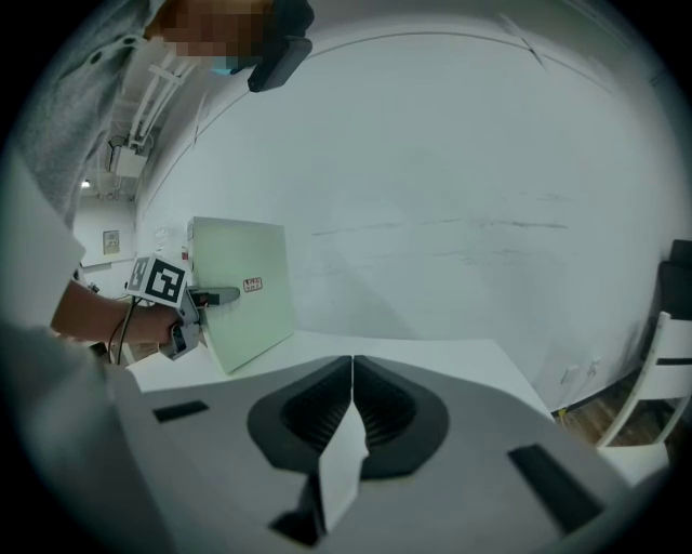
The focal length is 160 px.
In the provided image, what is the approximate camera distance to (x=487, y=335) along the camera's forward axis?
0.480 m

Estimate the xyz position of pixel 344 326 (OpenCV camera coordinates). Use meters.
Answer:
(-0.015, 0.209, 0.658)

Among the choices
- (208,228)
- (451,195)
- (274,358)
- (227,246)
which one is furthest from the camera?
(451,195)

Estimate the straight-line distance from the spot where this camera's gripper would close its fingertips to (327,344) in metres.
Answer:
0.342

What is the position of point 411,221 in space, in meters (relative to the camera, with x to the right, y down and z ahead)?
(0.212, -0.183, 0.514)

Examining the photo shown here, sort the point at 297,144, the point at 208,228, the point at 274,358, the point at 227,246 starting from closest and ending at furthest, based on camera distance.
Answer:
the point at 208,228
the point at 227,246
the point at 274,358
the point at 297,144

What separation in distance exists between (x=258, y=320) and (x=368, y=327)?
0.406 m

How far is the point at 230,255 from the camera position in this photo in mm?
301

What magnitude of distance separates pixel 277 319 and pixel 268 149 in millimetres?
795

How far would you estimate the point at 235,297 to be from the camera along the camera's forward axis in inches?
11.59

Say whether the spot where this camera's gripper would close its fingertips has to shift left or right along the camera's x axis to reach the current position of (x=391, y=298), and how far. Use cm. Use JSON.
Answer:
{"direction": "right", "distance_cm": 16.6}

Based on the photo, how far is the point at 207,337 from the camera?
26.2 centimetres

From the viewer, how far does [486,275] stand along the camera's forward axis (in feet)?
1.506

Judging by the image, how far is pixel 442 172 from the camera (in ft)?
1.479

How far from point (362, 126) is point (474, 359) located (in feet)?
2.688

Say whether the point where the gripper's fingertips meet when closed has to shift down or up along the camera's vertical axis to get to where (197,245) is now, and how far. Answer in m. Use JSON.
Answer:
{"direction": "up", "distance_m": 0.110}

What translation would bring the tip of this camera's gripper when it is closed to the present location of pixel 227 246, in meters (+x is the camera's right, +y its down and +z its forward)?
(-0.246, -0.115, 0.189)

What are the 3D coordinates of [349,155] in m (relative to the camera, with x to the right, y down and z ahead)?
(0.006, -0.455, 0.536)

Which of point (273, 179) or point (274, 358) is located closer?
point (274, 358)

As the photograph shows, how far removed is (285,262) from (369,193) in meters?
0.370

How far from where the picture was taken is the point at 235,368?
0.983ft

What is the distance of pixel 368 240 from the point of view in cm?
57.1

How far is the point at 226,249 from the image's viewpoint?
0.293 m

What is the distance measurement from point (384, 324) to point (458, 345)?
11.60 inches

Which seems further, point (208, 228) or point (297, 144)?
point (297, 144)

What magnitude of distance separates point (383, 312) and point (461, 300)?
0.929 ft
